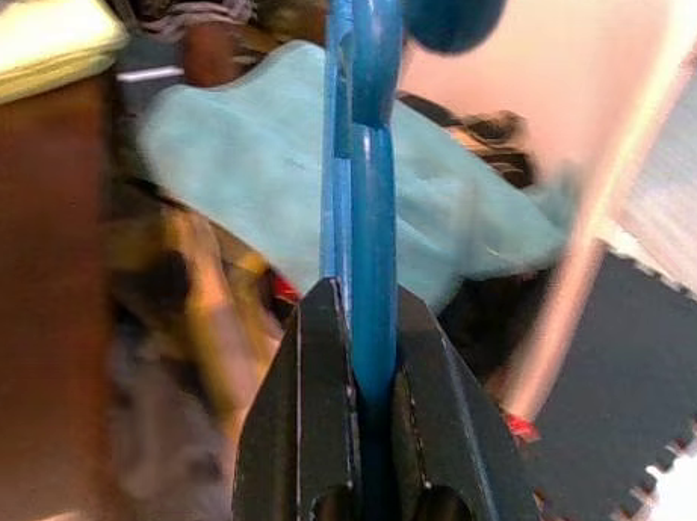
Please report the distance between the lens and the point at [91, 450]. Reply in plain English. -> Looks like 21.7 cm.
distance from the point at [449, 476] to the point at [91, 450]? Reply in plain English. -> Looks like 18.8 cm.
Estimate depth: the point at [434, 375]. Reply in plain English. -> Depth: 7.8 cm.
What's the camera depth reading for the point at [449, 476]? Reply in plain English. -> Maybe 6.6 cm.
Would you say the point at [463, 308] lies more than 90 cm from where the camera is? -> No.
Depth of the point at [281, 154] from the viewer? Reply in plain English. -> That's 40.5 cm.
